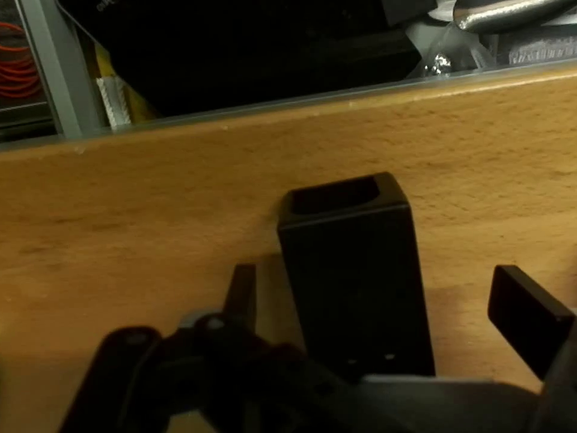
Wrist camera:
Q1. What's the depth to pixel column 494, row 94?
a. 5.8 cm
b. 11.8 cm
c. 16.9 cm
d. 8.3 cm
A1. c

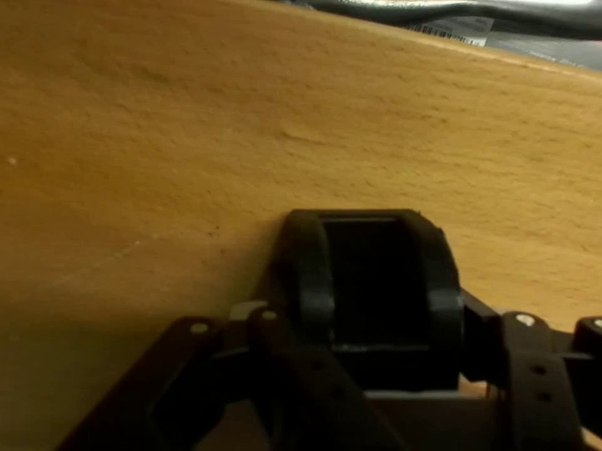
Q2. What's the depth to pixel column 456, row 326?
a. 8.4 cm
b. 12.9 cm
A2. b

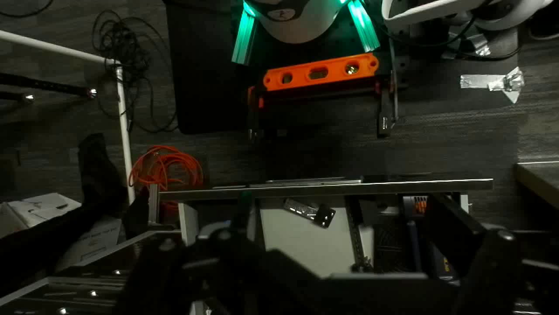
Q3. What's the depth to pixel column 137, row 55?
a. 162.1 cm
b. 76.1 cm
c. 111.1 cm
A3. a

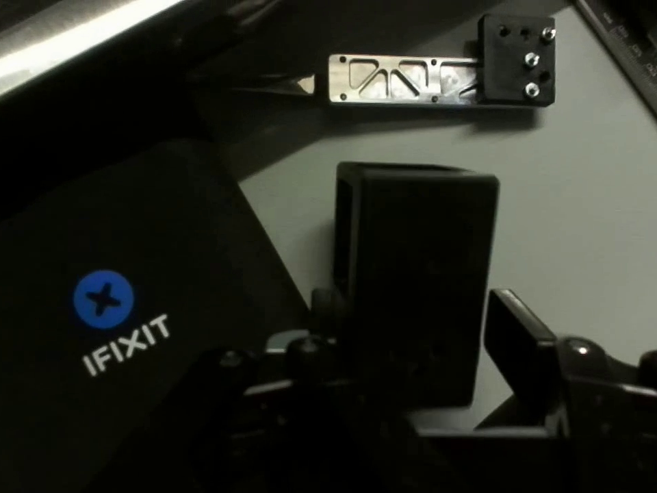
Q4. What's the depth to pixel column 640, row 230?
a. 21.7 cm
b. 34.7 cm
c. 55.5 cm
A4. a

